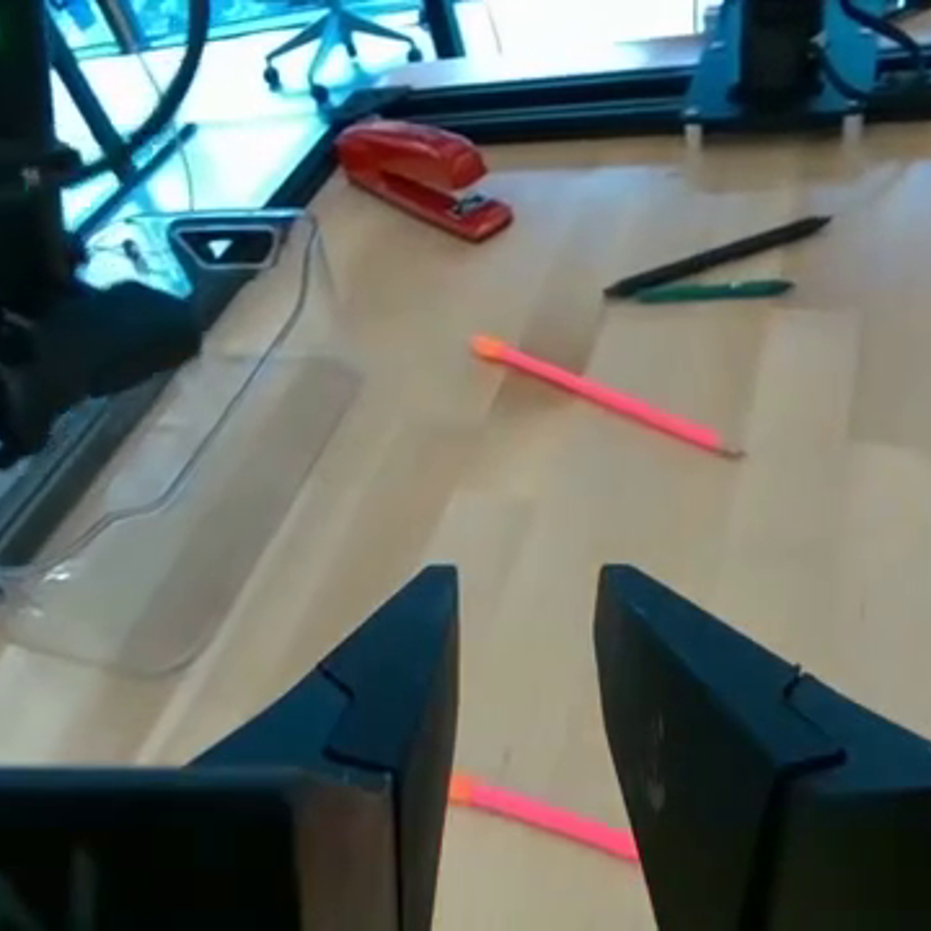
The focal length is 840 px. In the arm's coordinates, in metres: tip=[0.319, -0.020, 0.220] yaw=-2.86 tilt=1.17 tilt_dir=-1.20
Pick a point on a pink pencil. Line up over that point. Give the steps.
Pink pencil: at (490, 347)
Spot straight below the gripper: below the picture
Gap right in the picture: about -0.029 m
Gap up in the picture: about 0.362 m
Picture right, in the arm's axes = (cos(yaw), sin(yaw)) = (cos(-2.86), sin(-2.86)) = (-0.961, -0.278)
Picture up, in the arm's axes = (-sin(yaw), cos(yaw)) = (0.278, -0.961)
Move = gap right * picture right + gap up * picture up = -0.029 * (-0.961, -0.278) + 0.362 * (0.278, -0.961) = (0.129, -0.340) m
New position = tip + move = (0.319, -0.020) + (0.129, -0.340) = (0.448, -0.360) m
Length of the move = sqrt(0.129^2 + (-0.340)^2) = 0.364 m
Lined up before the move (within 0.02 m)? 0.364 >= 0.02, so no
